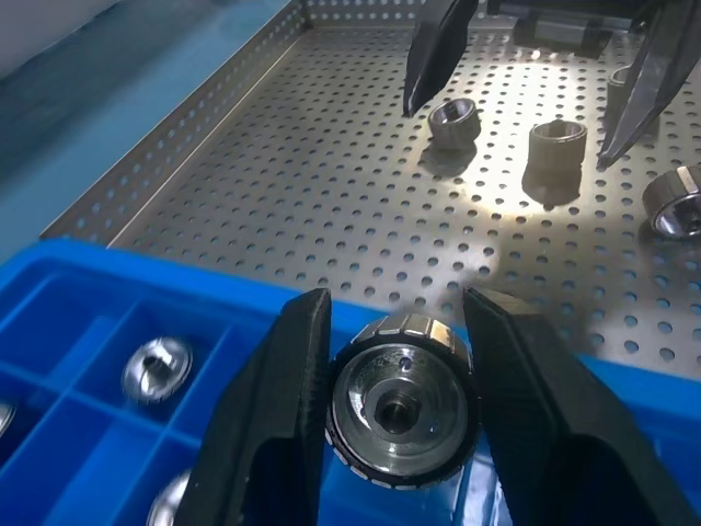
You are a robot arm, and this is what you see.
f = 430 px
Depth difference? the spot at [398, 251] vs. the spot at [493, 304]. (Unit: cm) Digits only.
17.9
How far back from the lens is the spot at [22, 287] in cm? Digits only.
21.4
How much distance separates the camera from the spot at [630, 207] in cm? Digits only.
26.1
The spot at [538, 278] or the spot at [10, 82], farther from camera?
spot at [10, 82]
Please report the distance between the lens and the spot at [56, 228]. (Unit: cm) Digits only.
28.9
What's the distance between the spot at [538, 278] and the spot at [10, 82] in cm? Digits only.
68.7
Measure the straight-line distance from the spot at [56, 228] to the spot at [398, 251]. (Unit: cm) Digits only.
23.3
how far is the spot at [630, 207] from the spot at [22, 287] in real life
(Unit: cm) Digits only.
34.6
